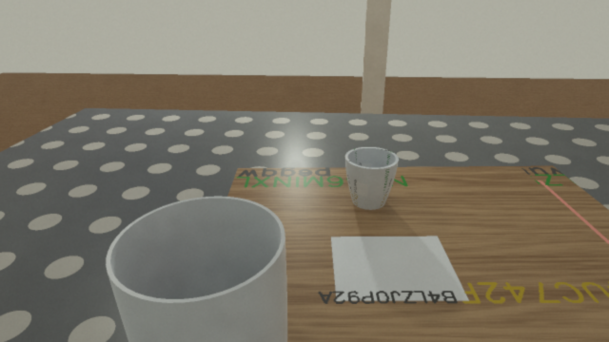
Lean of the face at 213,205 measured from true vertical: 0 deg
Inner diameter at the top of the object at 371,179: 4.5 cm
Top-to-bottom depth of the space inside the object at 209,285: 9.1 cm
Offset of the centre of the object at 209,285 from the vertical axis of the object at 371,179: 22.3 cm
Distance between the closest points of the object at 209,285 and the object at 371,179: 12.9 cm
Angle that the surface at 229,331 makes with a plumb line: 0 deg
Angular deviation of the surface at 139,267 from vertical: 0 deg
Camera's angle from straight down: 64 deg
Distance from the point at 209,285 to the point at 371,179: 17.8 cm
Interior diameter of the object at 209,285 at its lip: 7.6 cm
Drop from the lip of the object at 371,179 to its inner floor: 4.0 cm
